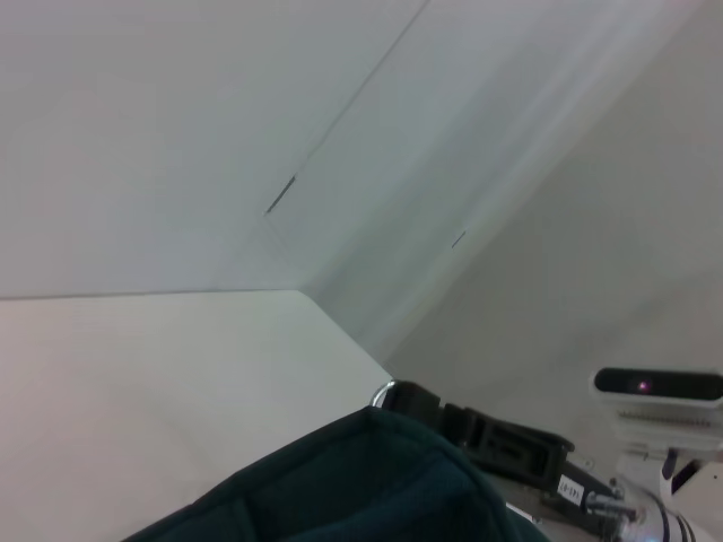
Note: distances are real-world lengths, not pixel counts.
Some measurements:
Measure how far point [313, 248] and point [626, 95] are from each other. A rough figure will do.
Roughly 123 cm.
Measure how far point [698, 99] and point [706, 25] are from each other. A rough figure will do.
Roughly 18 cm.
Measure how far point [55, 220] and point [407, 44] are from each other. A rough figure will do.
Roughly 35 cm.
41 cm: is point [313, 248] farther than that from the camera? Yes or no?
yes
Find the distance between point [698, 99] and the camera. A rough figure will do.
Somewhere near 168 cm.
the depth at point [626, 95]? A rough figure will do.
173 cm.
